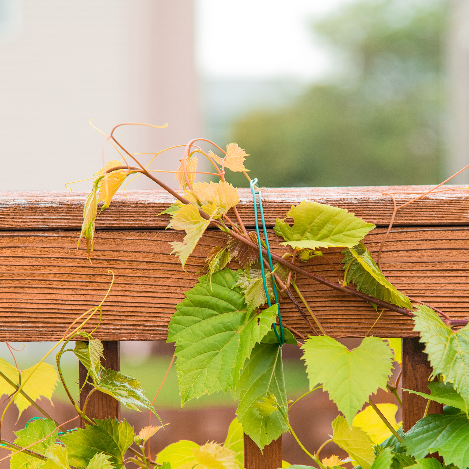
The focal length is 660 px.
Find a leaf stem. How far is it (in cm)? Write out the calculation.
Position in the image: (309, 308)
Edges: (292, 281), (325, 334)
Size in pixels = sqrt((325 - 292)**2 + (334 - 281)**2) = 62 px
Actual size ~ 5.1 cm
Depth = focal length * actual size / size in pixels = 660 * 5.1 / 62 = 54.3 cm
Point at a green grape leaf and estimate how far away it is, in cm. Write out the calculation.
Position in the image: (259, 386)
Edges: (260, 449), (272, 332)
Size in pixels = sqrt((272 - 260)**2 + (449 - 332)**2) = 118 px
Actual size ~ 9.7 cm
Depth = focal length * actual size / size in pixels = 660 * 9.7 / 118 = 54.3 cm
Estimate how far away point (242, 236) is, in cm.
53.5
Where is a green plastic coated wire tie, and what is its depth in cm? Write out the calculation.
Position in the image: (268, 252)
Edges: (252, 179), (281, 343)
Size in pixels = sqrt((281 - 252)**2 + (343 - 179)**2) = 167 px
Actual size ~ 13.9 cm
Depth = focal length * actual size / size in pixels = 660 * 13.9 / 167 = 54.9 cm
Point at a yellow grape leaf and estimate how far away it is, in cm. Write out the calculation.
Position in the image: (190, 227)
Edges: (177, 257), (198, 208)
Size in pixels = sqrt((198 - 177)**2 + (257 - 208)**2) = 53 px
Actual size ~ 4.1 cm
Depth = focal length * actual size / size in pixels = 660 * 4.1 / 53 = 51.1 cm
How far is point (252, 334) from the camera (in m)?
0.513
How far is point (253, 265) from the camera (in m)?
0.542
